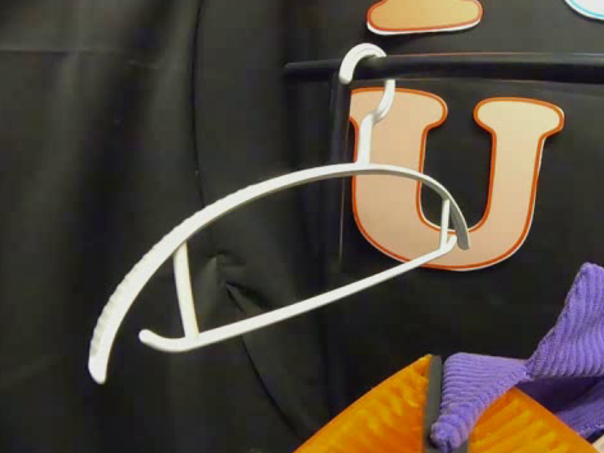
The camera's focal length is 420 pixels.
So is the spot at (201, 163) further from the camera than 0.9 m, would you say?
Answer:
No
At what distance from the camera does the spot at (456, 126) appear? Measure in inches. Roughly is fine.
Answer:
Around 21 in
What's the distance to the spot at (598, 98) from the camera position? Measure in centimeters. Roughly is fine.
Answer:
Around 45 cm
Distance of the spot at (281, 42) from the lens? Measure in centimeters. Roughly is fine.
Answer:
Around 62 cm
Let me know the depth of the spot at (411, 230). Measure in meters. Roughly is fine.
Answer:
Around 0.62 m
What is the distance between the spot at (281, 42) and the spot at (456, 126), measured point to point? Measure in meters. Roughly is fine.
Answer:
Around 0.33 m
